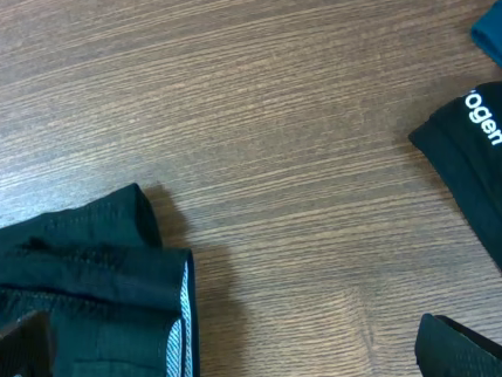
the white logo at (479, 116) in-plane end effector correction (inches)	right 4.5; up 1.1
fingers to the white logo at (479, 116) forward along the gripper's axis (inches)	4.4
